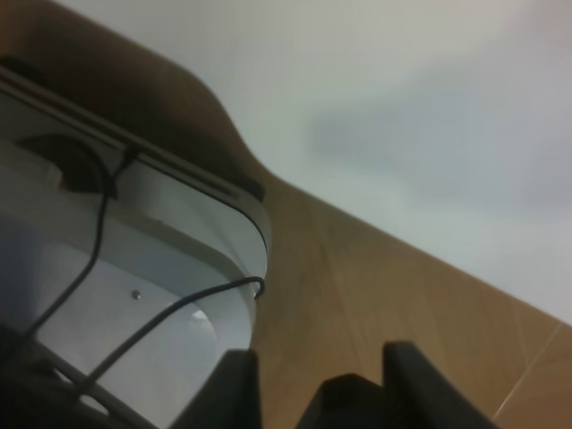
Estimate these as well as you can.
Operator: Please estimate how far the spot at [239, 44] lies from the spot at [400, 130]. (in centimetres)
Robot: 8.5 cm
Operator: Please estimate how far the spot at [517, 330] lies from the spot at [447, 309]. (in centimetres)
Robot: 13.6 cm
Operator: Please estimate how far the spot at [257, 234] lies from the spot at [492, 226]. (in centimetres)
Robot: 46.1 cm
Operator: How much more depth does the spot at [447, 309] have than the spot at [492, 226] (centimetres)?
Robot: 79.0 cm
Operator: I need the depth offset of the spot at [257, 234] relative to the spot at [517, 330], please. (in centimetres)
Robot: -35.9 cm
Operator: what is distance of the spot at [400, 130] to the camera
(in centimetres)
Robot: 28.1 cm
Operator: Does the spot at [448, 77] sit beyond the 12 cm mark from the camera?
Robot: Yes
